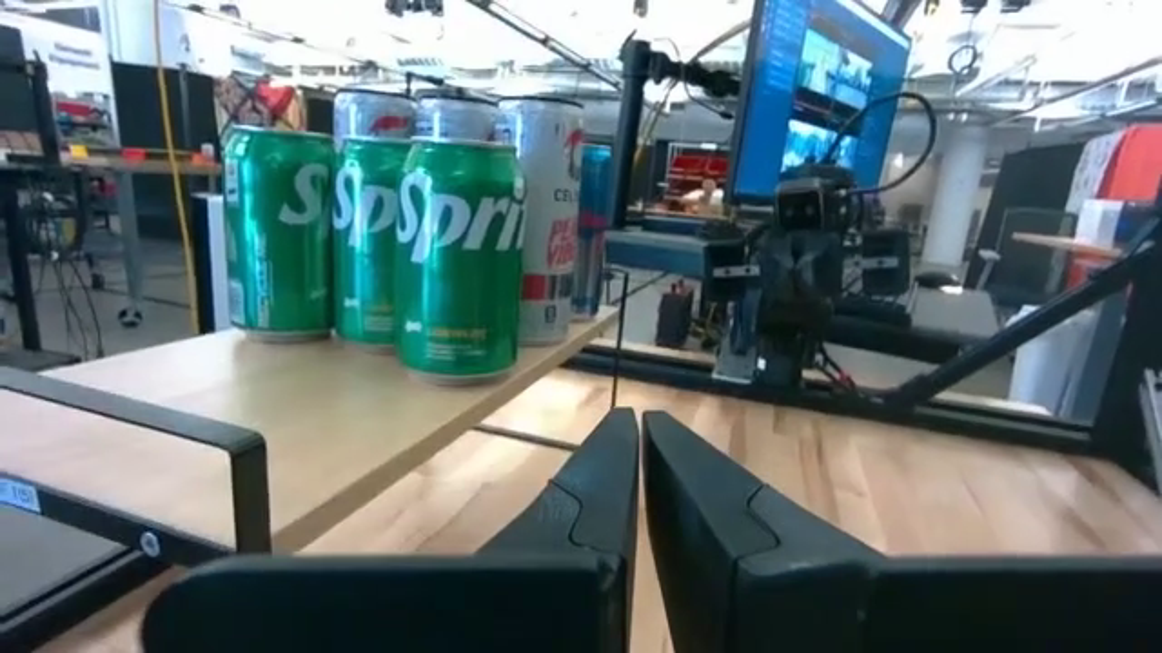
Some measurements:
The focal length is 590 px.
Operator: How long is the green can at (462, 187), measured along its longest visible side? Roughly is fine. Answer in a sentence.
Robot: The span of the green can at (462, 187) along its longest direction is 12 centimeters.
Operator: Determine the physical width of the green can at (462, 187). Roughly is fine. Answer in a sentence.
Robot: The green can at (462, 187) has a width of 6 centimeters.
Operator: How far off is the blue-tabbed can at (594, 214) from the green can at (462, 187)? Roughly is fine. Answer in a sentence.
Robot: The direct distance between the green can at (462, 187) and the blue-tabbed can at (594, 214) works out to 19 centimeters.
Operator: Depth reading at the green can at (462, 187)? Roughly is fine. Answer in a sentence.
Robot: The range from the camera to the green can at (462, 187) is 27 centimeters.
